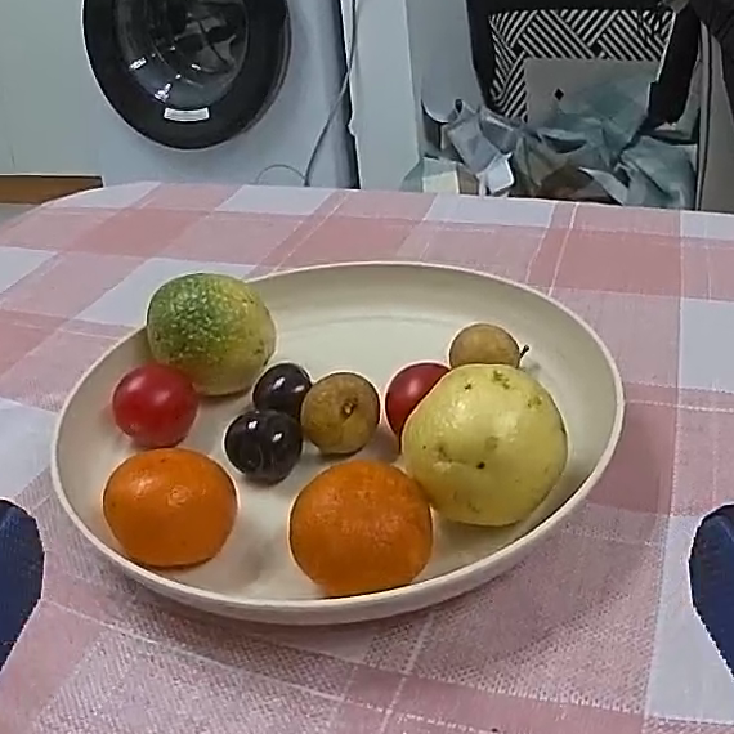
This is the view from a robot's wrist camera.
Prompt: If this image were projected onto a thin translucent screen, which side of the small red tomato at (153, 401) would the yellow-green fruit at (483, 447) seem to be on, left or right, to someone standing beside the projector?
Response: right

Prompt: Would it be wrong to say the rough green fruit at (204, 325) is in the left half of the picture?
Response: no

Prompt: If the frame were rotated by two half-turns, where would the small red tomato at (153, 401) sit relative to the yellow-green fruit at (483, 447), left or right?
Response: left

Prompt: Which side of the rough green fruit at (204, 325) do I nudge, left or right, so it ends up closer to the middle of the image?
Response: left

